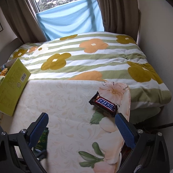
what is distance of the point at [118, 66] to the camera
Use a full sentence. From where the picture was taken, the point at [118, 66] is about 48.0 centimetres away.
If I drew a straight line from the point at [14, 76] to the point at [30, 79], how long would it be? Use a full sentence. In the real scene, the point at [14, 76] and the point at [30, 79] are separated by 42.2 centimetres, point to point.
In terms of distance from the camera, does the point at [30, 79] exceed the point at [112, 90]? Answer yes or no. Yes
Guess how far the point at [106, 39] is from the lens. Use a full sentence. In this image, the depth of the point at [106, 39] is roughly 77.4 centimetres.
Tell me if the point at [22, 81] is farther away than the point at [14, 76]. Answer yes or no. Yes
